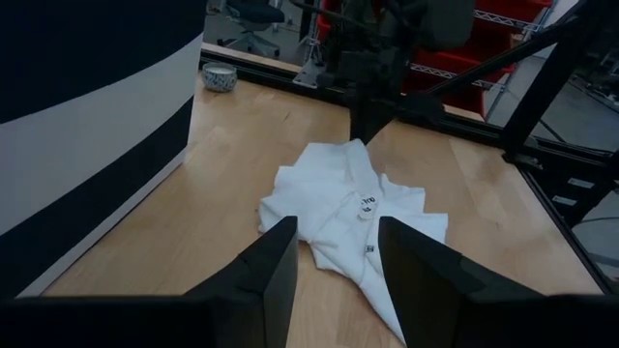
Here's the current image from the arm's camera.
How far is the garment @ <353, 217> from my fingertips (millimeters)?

222 millimeters

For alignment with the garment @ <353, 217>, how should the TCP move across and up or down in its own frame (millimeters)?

33 millimeters to the right, 97 millimeters down

